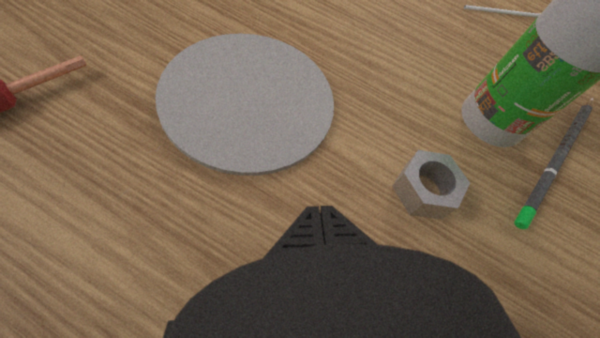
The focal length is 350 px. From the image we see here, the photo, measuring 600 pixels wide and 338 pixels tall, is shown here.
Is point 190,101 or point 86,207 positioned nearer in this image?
point 86,207

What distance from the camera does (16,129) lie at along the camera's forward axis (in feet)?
0.58

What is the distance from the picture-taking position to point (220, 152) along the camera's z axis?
0.609ft

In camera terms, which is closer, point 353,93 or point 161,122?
point 161,122

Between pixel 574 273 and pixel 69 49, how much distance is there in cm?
31.6

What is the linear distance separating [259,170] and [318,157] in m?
0.04

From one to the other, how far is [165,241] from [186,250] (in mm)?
11

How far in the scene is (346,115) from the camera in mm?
216

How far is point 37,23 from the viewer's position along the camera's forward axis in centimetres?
21.4

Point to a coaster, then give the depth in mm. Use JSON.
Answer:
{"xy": [244, 104], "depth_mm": 203}

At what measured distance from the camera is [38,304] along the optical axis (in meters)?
0.14

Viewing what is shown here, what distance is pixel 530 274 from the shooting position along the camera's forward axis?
0.603 ft

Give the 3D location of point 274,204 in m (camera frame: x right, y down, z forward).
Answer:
(-0.013, 0.018, 0.180)

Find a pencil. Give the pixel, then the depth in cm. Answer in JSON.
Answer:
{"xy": [552, 168], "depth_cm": 21.3}

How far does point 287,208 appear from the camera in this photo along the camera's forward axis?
0.18 meters

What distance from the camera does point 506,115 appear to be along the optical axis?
0.663ft

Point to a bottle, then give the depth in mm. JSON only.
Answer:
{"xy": [538, 74], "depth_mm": 177}

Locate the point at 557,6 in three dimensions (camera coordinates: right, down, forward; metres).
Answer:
(0.122, -0.077, 0.164)

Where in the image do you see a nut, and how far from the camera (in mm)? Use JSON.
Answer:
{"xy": [440, 176], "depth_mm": 196}

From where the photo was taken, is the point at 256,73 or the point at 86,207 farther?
the point at 256,73

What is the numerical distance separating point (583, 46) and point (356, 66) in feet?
0.40
